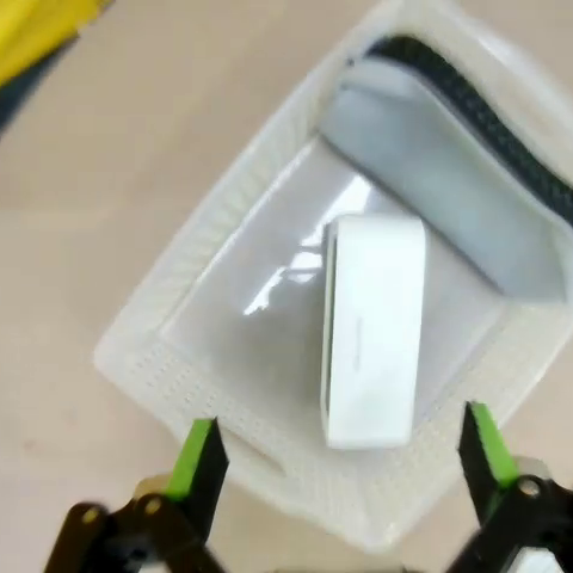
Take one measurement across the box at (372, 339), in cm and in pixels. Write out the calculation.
True size ≈ 13.9 cm
Opposite edges: (371, 448), (375, 214)
Size in the image = sqrt((375 - 371)^2 + (448 - 214)^2) = 234 px
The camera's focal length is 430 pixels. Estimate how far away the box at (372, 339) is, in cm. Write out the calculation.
Depth = focal length * true size / size in the image = 430 * 13.9 / 234 = 25.5 cm
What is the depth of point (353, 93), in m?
0.217
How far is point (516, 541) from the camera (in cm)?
7.4
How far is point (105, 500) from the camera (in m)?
0.306
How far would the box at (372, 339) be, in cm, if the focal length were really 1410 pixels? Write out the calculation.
Depth = focal length * true size / size in the image = 1410 * 13.9 / 234 = 83.8 cm
